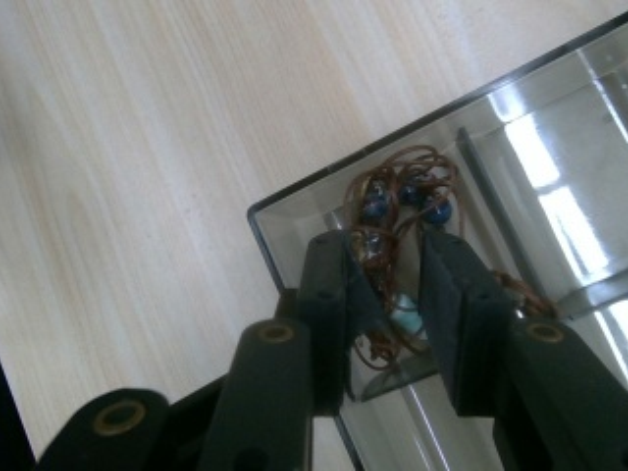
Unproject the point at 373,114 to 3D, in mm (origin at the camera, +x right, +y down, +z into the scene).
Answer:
(22, -43, 151)

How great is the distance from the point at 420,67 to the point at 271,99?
56mm

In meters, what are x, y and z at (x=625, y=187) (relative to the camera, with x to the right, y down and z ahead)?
(0.099, -0.015, 0.127)

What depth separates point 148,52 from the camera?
177 millimetres

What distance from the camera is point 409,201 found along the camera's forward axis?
12.8 centimetres

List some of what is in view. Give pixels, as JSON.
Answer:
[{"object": "brown beaded cord", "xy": [405, 203]}]

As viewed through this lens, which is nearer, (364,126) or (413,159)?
(413,159)

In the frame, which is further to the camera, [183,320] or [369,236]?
[183,320]

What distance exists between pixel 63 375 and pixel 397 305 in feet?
0.494

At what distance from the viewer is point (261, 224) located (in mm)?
117

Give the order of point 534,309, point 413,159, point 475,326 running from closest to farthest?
point 475,326, point 534,309, point 413,159

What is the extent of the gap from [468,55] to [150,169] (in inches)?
5.06

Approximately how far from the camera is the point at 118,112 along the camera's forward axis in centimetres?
18.2

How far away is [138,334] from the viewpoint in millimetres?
179

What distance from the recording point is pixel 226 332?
0.168m

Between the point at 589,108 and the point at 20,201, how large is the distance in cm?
22.9

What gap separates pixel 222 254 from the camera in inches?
6.62

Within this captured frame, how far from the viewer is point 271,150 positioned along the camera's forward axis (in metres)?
0.162
